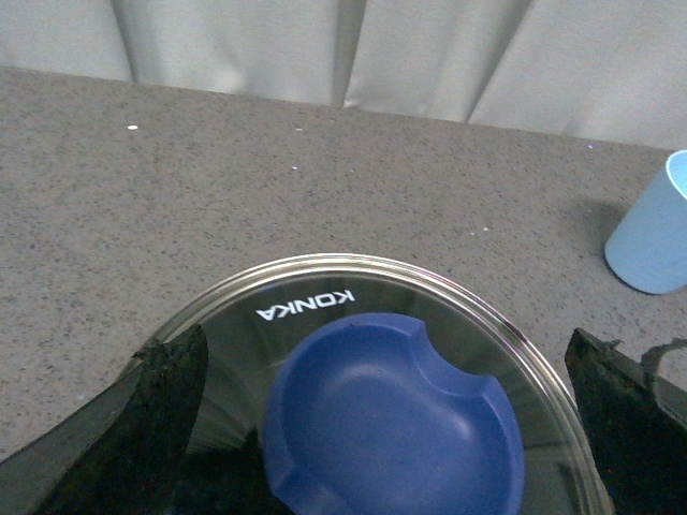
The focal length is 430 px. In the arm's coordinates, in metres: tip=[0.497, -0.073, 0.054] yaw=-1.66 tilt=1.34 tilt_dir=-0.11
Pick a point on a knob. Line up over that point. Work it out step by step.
Knob: pixel (392, 424)
Spot straight below the gripper: (383, 350)
Offset right in the picture ≈ 0.002 m
Offset up in the picture ≈ -0.015 m
Picture right, in the arm's axes = (cos(yaw), sin(yaw)) = (cos(-1.66), sin(-1.66)) = (-0.089, -0.996)
Picture up, in the arm's axes = (-sin(yaw), cos(yaw)) = (0.996, -0.089)
Move = offset right * picture right + offset up * picture up = 0.002 * (-0.089, -0.996) + (-0.015) * (0.996, -0.089) = (-0.015, -0.001) m
Goal = tip + move = (0.497, -0.073) + (-0.015, -0.001) = (0.482, -0.074) m
Distance to move = sqrt((-0.015)^2 + (-0.001)^2) = 0.015 m
Lined up already (within 0.02 m)? 0.015 < 0.02, so yes
